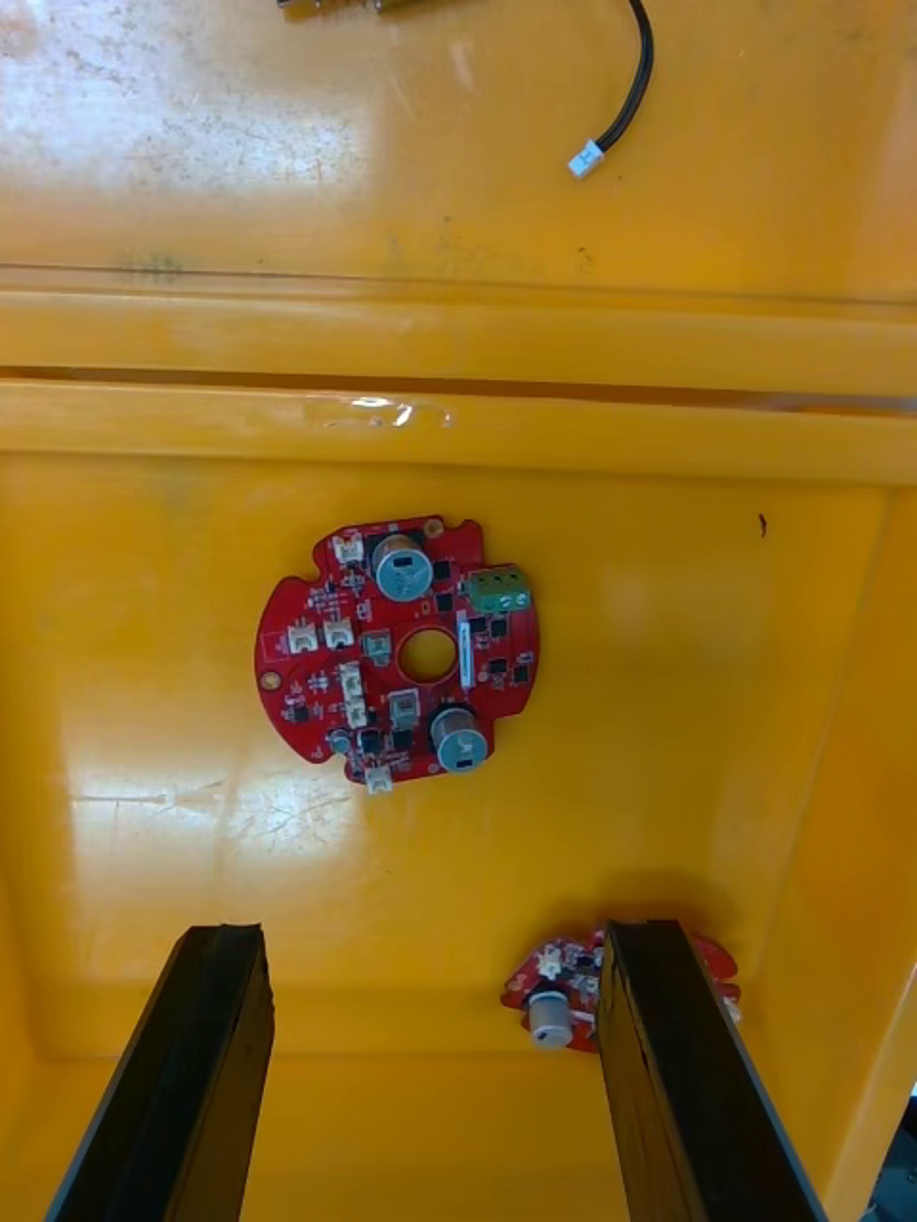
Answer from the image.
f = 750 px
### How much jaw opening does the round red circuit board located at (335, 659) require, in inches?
3.6in.

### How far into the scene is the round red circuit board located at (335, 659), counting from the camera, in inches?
9.3in.

